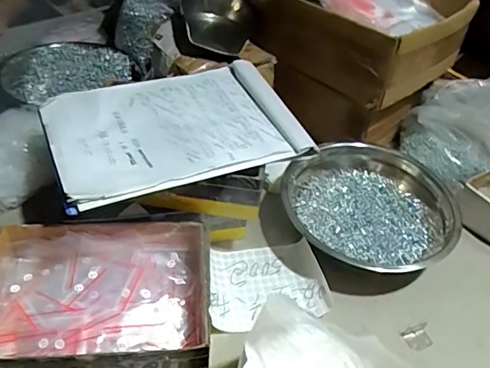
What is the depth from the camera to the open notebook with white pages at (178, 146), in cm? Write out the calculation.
Opposite edges: (52, 158), (281, 99)
Actual size across the line of sight ≈ 30.9 cm
Size in the image = √((281 - 52)² + (158 - 99)²) = 236 px
Focal length ≈ 470 px
Distance = focal length · actual size / size in the image = 470 · 30.9 / 236 = 61.5 cm
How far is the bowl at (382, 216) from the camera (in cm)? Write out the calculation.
Opposite edges: (280, 183), (460, 232)
Actual size across the line of sight ≈ 27.0 cm
Size in the image = √((460 - 280)² + (232 - 183)²) = 187 px
Distance = focal length · actual size / size in the image = 470 · 27.0 / 187 = 67.9 cm
